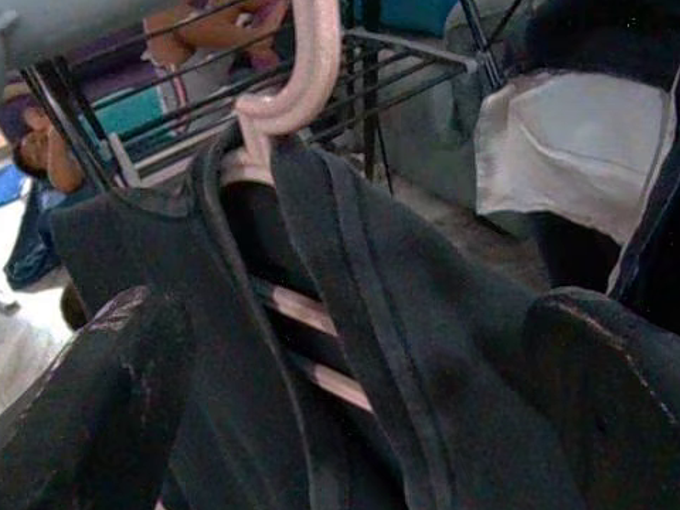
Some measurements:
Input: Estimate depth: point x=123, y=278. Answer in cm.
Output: Approximately 20.5 centimetres
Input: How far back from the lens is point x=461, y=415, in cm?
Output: Approximately 13.5 centimetres
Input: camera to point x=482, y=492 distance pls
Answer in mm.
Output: Approximately 138 millimetres
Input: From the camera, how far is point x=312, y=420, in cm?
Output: Approximately 18.3 centimetres
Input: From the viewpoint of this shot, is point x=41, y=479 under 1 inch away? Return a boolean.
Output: False
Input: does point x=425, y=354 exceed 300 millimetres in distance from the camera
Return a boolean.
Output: False
